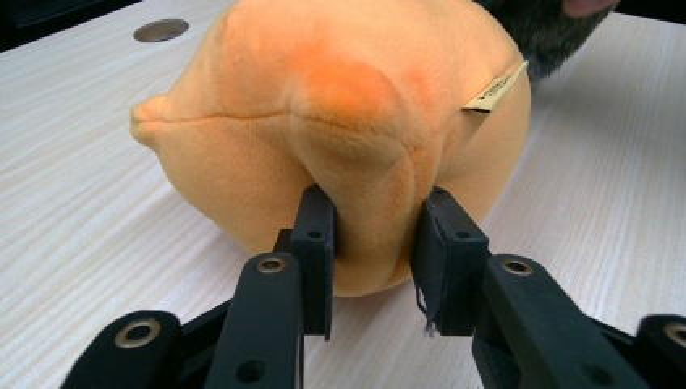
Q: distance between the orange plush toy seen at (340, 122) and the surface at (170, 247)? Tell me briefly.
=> About 12.8 cm apart.
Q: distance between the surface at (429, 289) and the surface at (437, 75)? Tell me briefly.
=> About 6.1 cm apart.
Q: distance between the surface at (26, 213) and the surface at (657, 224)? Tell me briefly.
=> About 31.6 cm apart.
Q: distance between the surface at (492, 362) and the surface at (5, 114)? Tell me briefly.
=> About 33.0 cm apart.
